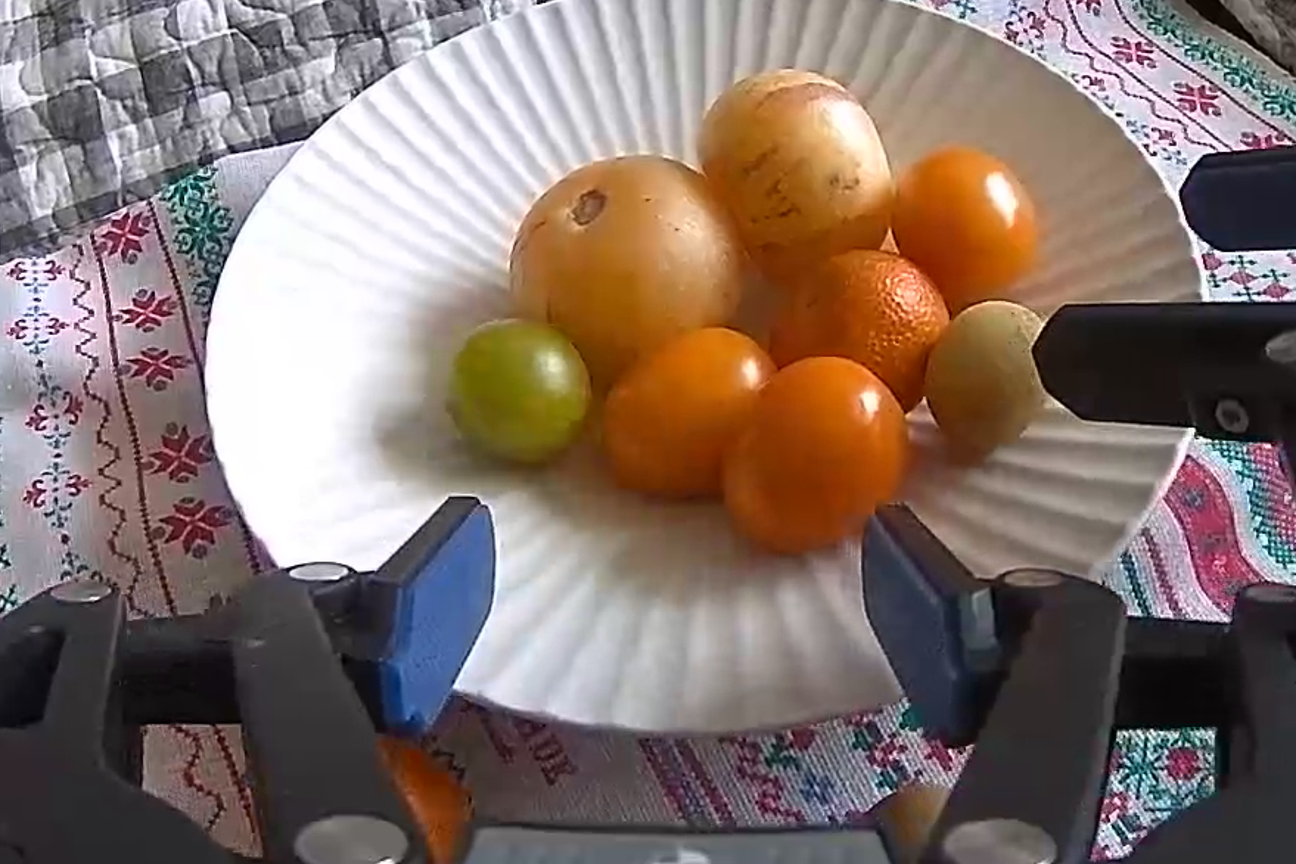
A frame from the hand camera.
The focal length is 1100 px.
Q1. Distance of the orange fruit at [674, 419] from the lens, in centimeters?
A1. The estimated depth of the orange fruit at [674, 419] from the camera is 20.9 cm.

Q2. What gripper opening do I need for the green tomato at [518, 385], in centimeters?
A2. Measured across, the green tomato at [518, 385] comes to 2.8 cm.

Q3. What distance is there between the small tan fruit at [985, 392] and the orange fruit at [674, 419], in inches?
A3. Straight-line distance, the small tan fruit at [985, 392] to the orange fruit at [674, 419]: 2.3 in.

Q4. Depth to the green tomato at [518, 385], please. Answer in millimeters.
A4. Looking through the camera, the green tomato at [518, 385] is about 211 mm away.

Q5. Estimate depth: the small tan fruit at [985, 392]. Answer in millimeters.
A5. The estimated depth of the small tan fruit at [985, 392] from the camera is 199 mm.

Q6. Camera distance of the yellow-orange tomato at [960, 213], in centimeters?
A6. The yellow-orange tomato at [960, 213] lies at roughly 22.2 cm from the camera.

